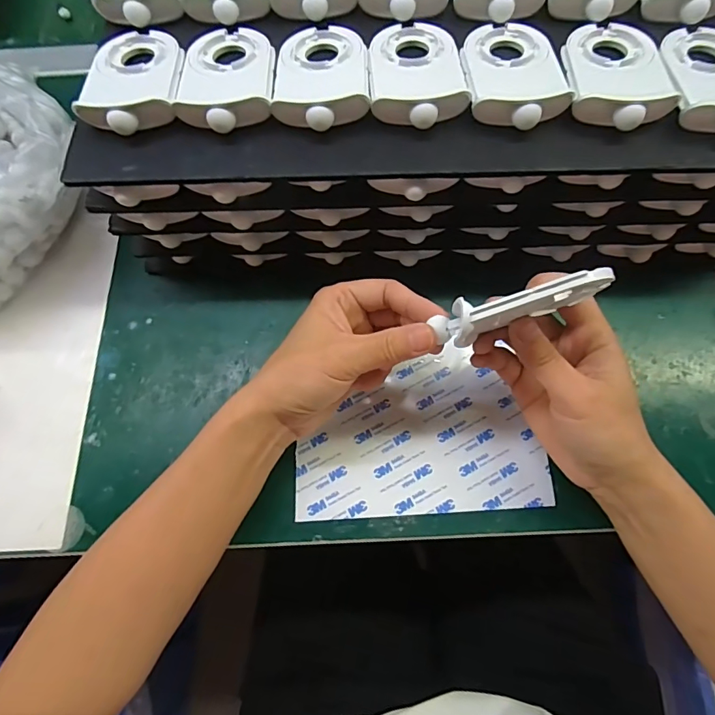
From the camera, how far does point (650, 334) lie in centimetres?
33.2

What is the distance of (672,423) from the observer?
30.8 cm

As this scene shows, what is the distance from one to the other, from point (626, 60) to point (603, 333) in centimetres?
17.1

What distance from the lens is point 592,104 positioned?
0.26m

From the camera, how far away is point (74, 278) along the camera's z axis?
0.39m

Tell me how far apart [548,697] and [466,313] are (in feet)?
1.25

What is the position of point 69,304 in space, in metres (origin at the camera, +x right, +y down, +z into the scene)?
(-0.234, -0.043, 0.381)

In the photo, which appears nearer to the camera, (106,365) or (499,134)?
(499,134)

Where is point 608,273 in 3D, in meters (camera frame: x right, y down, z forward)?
(0.123, -0.041, 0.213)

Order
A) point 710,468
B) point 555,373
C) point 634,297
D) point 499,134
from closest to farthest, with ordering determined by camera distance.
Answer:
point 555,373 → point 499,134 → point 710,468 → point 634,297

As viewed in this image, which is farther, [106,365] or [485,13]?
[106,365]

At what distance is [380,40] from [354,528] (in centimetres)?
32.2

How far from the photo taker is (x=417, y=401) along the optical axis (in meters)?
0.33

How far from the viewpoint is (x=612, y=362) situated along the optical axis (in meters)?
0.25

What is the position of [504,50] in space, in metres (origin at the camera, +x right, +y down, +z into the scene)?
(0.095, -0.196, 0.281)

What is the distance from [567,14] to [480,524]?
34.4 cm

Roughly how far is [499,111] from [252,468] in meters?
0.26

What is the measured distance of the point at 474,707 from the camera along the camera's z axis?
0.36m

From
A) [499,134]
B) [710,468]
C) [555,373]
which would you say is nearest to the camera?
[555,373]

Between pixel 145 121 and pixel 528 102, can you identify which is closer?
pixel 528 102

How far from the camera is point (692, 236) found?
0.33 meters

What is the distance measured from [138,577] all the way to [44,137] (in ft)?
0.95

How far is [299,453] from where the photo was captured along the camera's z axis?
0.32 meters
